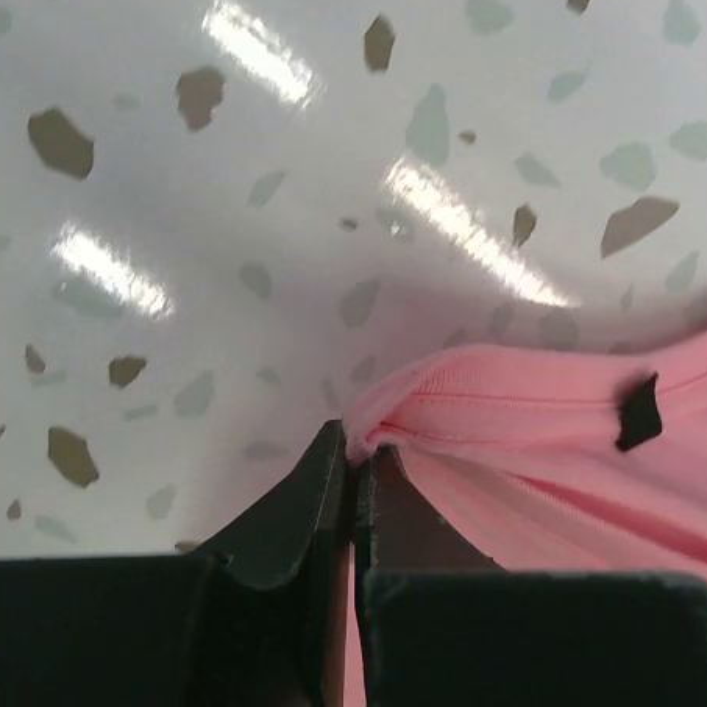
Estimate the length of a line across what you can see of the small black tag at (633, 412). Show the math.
True size ≈ 1.3 cm
Edges: (619, 414), (658, 411)
Size in the image = √((658 - 619)² + (414 - 411)²) = 39 px
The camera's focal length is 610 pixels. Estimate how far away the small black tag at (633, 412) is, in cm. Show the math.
Distance = focal length × true size / size in the image = 610 × 1.3 / 39 = 20.3 cm
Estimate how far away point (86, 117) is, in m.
0.16
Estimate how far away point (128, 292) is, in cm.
17.4
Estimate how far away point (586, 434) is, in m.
0.19
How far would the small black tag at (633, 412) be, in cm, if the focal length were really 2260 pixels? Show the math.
Distance = focal length × true size / size in the image = 2260 × 1.3 / 39 = 75.3 cm
